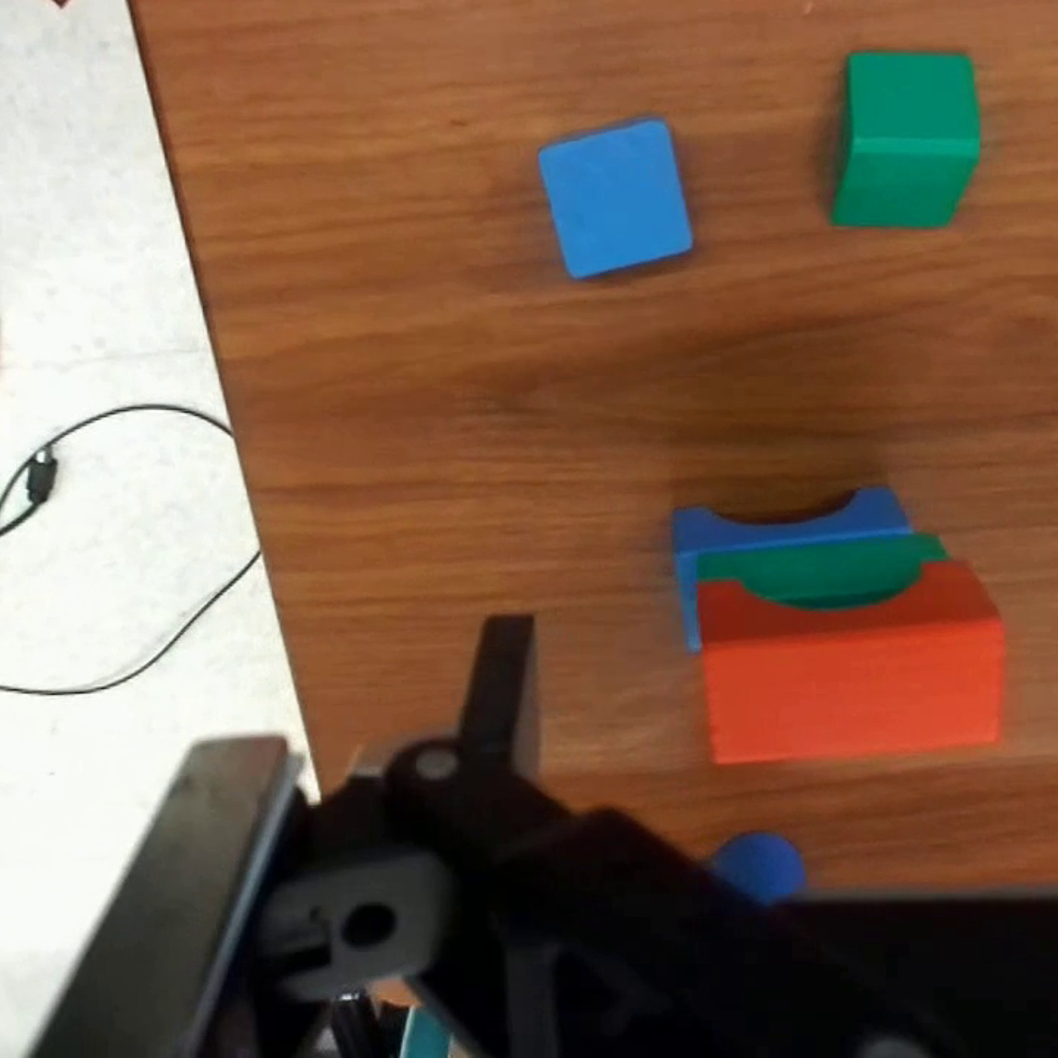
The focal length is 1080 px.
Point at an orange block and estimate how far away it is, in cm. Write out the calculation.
Pixel: (863, 681)
Edges: (704, 676), (1004, 649)
Size in the image = sqrt((1004 - 704)^2 + (676 - 649)^2) = 301 px
True size ≈ 6.3 cm
Distance = focal length * true size / size in the image = 1080 * 6.3 / 301 = 22.6 cm
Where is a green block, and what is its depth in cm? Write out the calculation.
Pixel: (908, 134)
Edges: (843, 138), (979, 141)
Size in the image = sqrt((979 - 843)^2 + (141 - 138)^2) = 136 px
True size ≈ 3.1 cm
Distance = focal length * true size / size in the image = 1080 * 3.1 / 136 = 24.6 cm
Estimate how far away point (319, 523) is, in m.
0.310
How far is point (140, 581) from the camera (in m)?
1.191
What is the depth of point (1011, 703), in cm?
33.4
